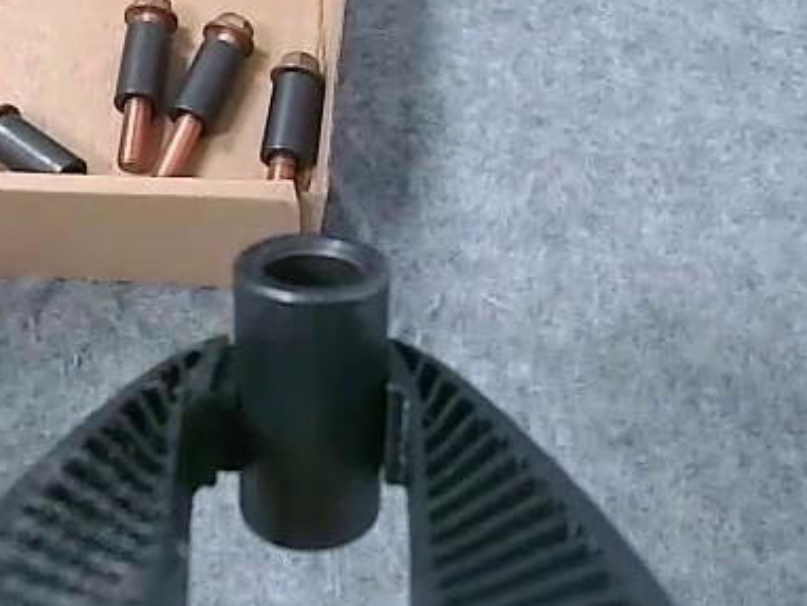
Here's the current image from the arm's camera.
Exceeds 1 centimetre in width: the sleeve at x=309, y=353?
Answer: Yes
wondering how long the sleeve at x=309, y=353 is
Answer in cm.
Answer: 4.4 centimetres
